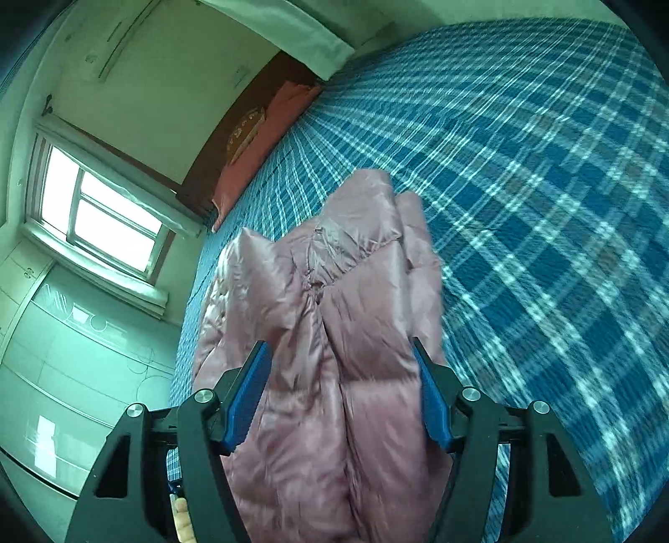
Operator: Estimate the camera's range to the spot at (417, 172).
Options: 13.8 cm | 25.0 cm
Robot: 25.0 cm
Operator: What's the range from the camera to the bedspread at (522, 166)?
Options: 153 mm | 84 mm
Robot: 153 mm
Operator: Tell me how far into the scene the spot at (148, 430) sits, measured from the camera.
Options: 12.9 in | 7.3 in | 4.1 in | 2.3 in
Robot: 2.3 in
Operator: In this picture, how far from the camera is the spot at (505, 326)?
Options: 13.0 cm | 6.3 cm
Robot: 13.0 cm
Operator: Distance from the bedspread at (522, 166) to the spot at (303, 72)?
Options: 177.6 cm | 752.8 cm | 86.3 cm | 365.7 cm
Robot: 177.6 cm
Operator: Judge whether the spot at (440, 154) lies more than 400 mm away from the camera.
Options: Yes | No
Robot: No
